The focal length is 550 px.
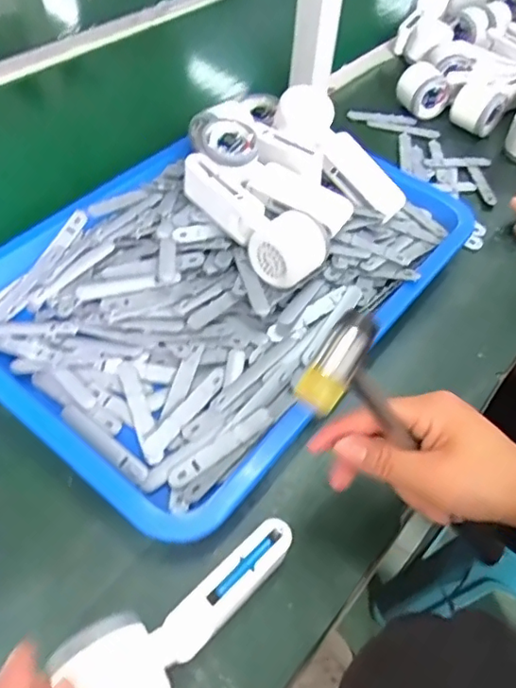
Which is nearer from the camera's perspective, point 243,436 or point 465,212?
point 243,436

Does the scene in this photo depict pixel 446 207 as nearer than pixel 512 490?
No

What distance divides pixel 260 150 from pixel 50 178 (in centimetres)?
186.2

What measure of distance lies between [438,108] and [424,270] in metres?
0.368

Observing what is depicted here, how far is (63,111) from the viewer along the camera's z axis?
2050mm

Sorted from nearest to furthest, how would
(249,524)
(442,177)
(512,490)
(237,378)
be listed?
(512,490), (249,524), (237,378), (442,177)

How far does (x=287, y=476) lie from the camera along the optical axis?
435 mm

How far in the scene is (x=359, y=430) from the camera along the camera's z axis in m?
0.347

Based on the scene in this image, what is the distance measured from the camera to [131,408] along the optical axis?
17.79 inches

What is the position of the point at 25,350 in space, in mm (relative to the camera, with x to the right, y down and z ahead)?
(-202, 5, 478)

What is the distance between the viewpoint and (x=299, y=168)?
1.811 ft

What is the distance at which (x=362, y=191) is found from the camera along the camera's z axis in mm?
569

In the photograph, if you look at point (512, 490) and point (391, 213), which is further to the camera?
point (391, 213)

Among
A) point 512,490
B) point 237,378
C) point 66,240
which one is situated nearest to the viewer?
point 512,490

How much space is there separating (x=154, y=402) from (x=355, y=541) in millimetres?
197

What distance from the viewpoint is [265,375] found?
1.528 ft

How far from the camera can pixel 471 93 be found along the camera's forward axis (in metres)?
0.755

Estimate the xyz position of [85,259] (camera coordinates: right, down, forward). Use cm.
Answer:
(-16.8, -8.2, 53.3)

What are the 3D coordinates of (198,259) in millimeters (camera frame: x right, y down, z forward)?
(-57, -81, 527)

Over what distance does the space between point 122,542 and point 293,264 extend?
0.270m

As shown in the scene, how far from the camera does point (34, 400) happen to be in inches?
16.60

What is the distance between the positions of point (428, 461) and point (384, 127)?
575 mm

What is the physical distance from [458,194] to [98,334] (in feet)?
1.505
